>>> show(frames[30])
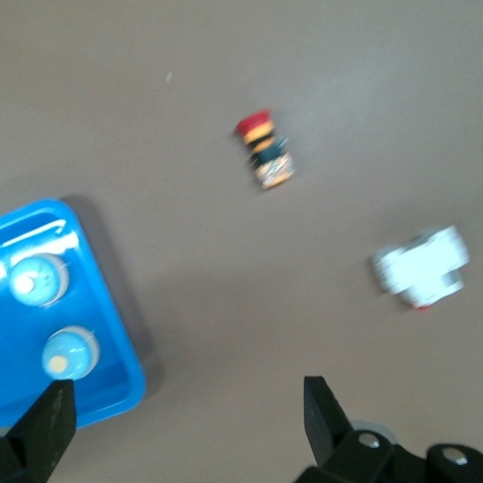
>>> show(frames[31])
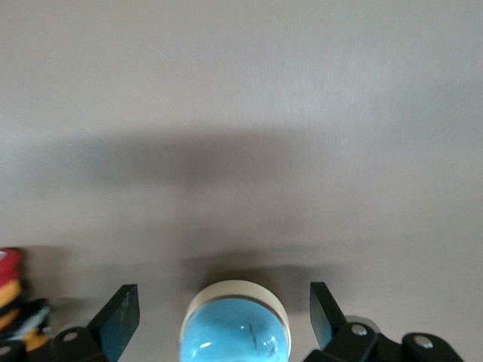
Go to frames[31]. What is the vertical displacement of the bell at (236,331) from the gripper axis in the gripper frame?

down by 0.013 m

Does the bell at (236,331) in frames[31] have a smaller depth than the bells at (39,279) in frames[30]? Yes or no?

yes

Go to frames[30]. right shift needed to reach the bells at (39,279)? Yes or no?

no

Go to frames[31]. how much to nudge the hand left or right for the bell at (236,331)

right by 0.007 m

